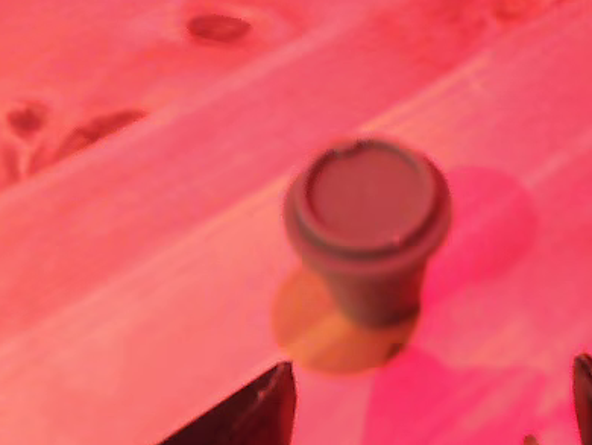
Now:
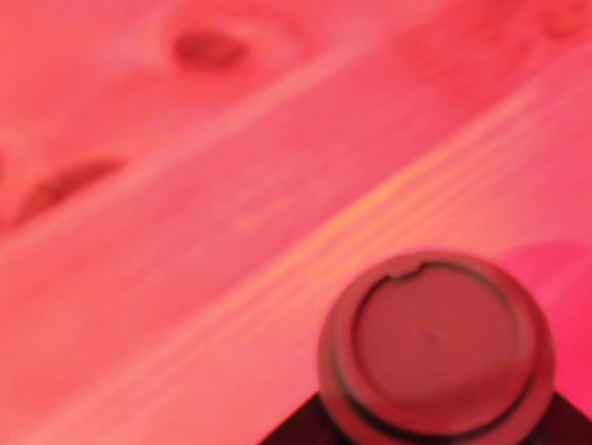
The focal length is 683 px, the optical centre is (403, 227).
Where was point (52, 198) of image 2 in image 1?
[87, 139]
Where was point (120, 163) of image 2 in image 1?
[143, 113]
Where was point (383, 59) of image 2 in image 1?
[362, 35]
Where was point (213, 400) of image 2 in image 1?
[219, 286]
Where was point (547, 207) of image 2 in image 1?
[493, 146]
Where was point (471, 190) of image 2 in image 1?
[431, 134]
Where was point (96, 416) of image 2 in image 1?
[125, 298]
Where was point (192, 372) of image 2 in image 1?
[202, 267]
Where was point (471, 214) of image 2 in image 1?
[431, 152]
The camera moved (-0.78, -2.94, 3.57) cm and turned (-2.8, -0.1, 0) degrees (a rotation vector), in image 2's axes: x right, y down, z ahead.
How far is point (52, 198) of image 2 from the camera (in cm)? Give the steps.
Match in image 1: (87, 139)
Lens distortion: small
With the camera's turn undone = (87, 139) rotated by (2.8, 0.1, 0) degrees = (86, 105)
Shift in y = 105 − 198 = -93 px
Pixels from centre = 105 − 227 = -122 px
Depth = (focal length × move down − pixels from centre × move ahead) / shift = (683 × (-2.94) − (-122) × 3.57) / (-93) = (-2008.02 − (-435.54)) / (-93) = -1572.48 / (-93) = 16.9 cm
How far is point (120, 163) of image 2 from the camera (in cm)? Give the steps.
Match in image 1: (143, 113)
Lens distortion: small
With the camera's turn undone = (143, 113) rotated by (2.8, 0.1, 0) degrees = (142, 78)
Shift in y = 78 − 163 = -85 px
Pixels from centre = 78 − 227 = -149 px
Depth = (focal length × move down − pixels from centre × move ahead) / shift = (683 × (-2.94) − (-149) × 3.57) / (-85) = (-2008.02 − (-531.93)) / (-85) = -1476.09 / (-85) = 17.4 cm
